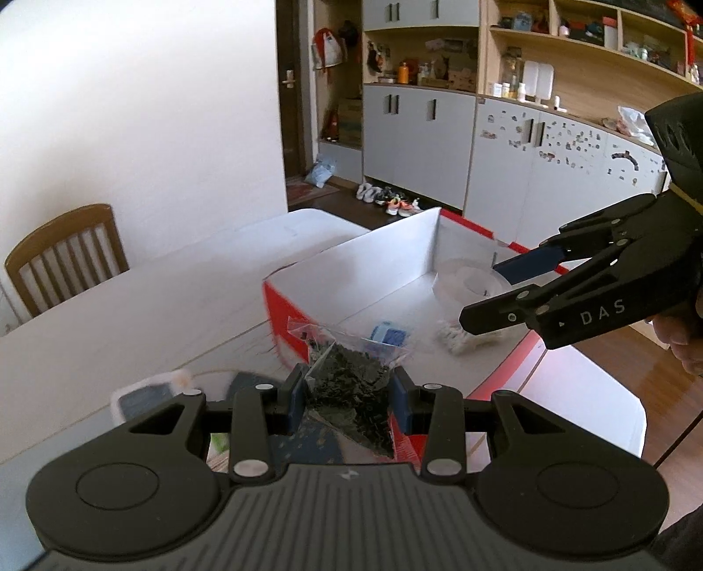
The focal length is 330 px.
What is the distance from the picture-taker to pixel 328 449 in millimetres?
273

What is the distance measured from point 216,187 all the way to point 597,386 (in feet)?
4.194

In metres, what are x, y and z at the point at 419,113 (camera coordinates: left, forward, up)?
(-0.474, 1.973, 1.203)

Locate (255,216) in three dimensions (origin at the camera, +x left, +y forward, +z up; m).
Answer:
(0.402, 1.330, 0.314)

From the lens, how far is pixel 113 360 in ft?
1.124

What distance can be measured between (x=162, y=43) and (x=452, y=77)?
1.842 m

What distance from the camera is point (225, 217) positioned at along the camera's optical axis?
1232mm

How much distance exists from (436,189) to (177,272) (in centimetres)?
200.0

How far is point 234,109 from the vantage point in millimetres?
1031

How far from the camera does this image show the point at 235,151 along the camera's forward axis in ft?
3.696

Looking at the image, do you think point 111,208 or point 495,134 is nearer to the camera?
point 111,208

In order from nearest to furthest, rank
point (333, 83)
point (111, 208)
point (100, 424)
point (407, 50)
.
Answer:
1. point (100, 424)
2. point (111, 208)
3. point (407, 50)
4. point (333, 83)

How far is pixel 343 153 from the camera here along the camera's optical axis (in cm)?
272.9

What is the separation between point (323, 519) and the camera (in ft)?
0.149

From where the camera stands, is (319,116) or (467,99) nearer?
(467,99)

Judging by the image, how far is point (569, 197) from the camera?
1.453 metres

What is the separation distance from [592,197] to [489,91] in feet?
2.902
